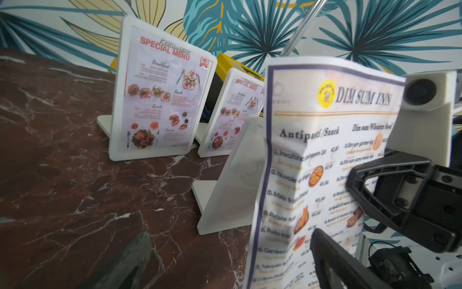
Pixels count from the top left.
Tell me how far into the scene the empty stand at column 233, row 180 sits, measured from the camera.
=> About 26.2 centimetres.
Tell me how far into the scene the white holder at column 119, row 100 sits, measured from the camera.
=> About 25.2 centimetres.
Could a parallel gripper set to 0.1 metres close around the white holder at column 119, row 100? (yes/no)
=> No.
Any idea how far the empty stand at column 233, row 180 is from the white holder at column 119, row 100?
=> About 21.4 centimetres.
